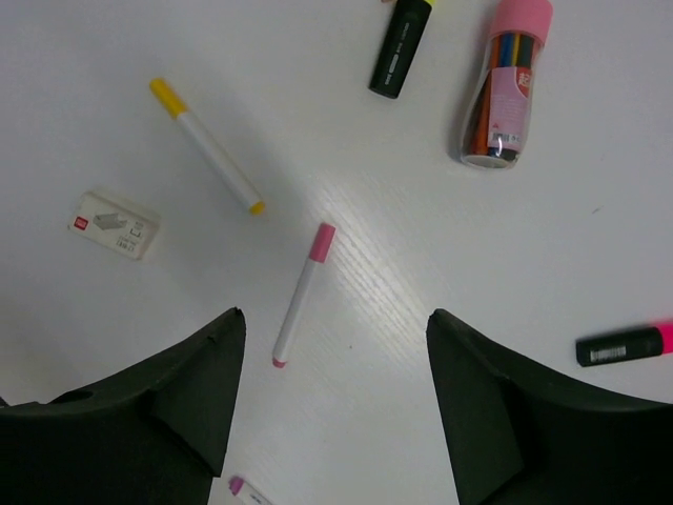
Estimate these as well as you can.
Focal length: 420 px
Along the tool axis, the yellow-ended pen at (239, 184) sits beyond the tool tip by 17.1 cm.
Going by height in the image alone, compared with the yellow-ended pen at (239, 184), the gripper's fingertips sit lower.
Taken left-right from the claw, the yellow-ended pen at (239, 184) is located 7.6 cm left.
